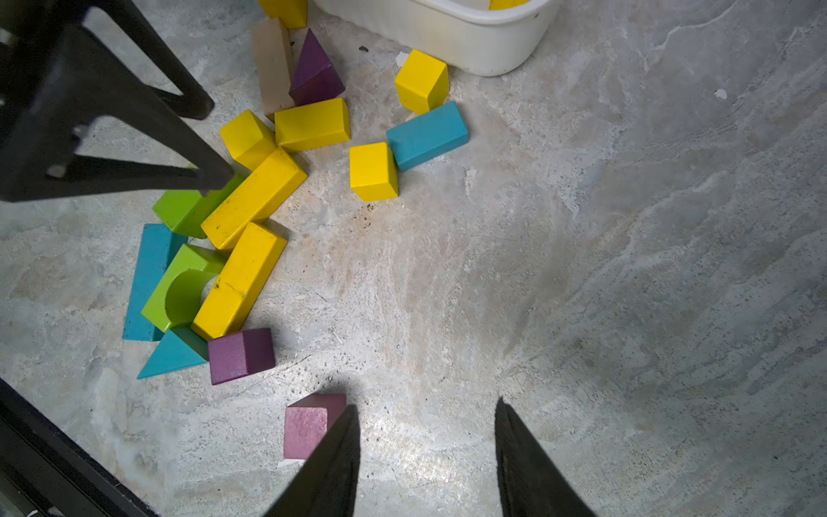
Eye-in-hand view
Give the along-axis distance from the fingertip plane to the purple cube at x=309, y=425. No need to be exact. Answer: 60 millimetres
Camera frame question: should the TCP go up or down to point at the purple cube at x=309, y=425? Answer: down
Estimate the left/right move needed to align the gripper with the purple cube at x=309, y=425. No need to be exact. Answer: left: 74 millimetres
